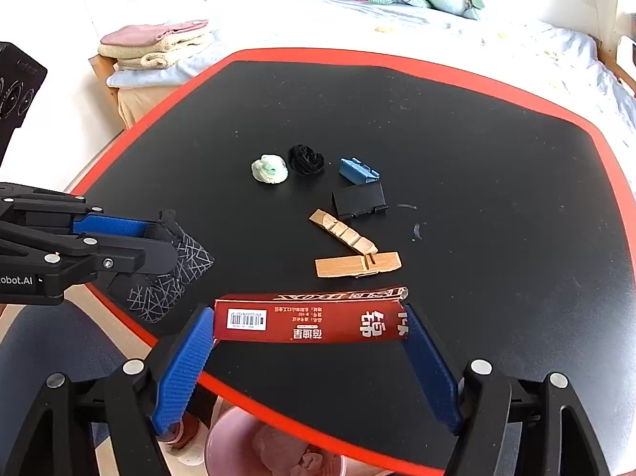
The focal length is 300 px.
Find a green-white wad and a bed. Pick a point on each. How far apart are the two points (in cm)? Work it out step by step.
Green-white wad: at (270, 168), depth ≈ 25.6 cm
Bed: at (401, 28), depth ≈ 72.1 cm
Gap in the image plane ≈ 66.8 cm
Depth gap = 72.1 − 25.6 = 46.5 cm
Total distance = √(gap in the image plane² + depth gap²) = √(66.8² + 46.5²) = 81.4 cm
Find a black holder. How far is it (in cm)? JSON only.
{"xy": [359, 202], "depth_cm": 22.9}
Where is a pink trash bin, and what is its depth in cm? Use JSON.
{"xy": [276, 464], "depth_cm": 45.6}
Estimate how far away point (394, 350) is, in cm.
16.9
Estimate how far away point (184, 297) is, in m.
0.209
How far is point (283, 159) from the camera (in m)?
0.286
